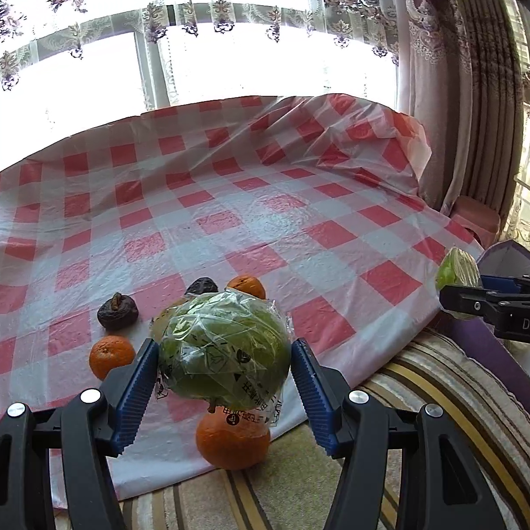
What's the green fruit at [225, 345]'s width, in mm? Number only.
52
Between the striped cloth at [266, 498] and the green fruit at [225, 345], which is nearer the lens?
green fruit
